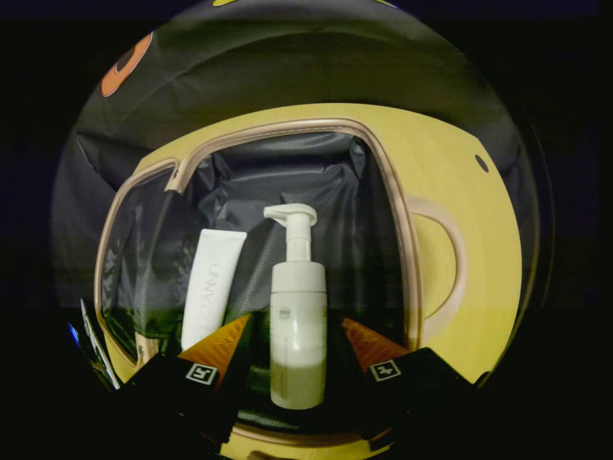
- the spot at pixel (191, 391) camera distance (cm): 4
- the spot at pixel (295, 294) observed depth (cm): 10
- farther one between the spot at pixel (245, 107) and the spot at pixel (320, 337): spot at pixel (245, 107)
- the spot at pixel (295, 294) to the spot at pixel (245, 107) straight line (cm): 44
- the spot at pixel (252, 115) camera distance (cm): 32
- camera range to the spot at pixel (334, 92) (cm): 35
- sensor-to-spot at pixel (239, 101) distance (cm): 35
